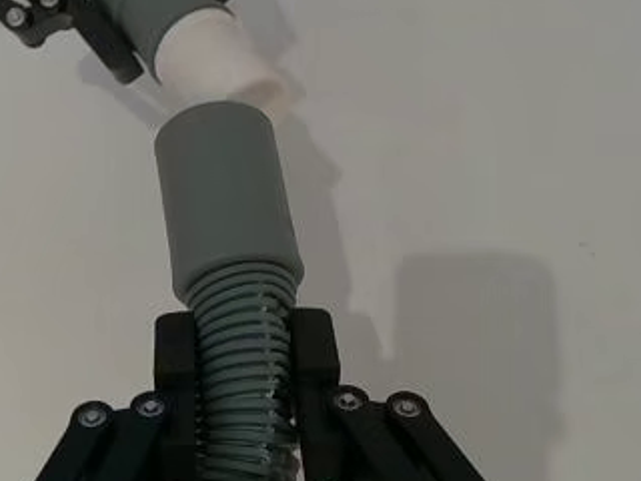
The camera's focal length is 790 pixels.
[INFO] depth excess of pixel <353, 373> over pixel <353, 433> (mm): 107
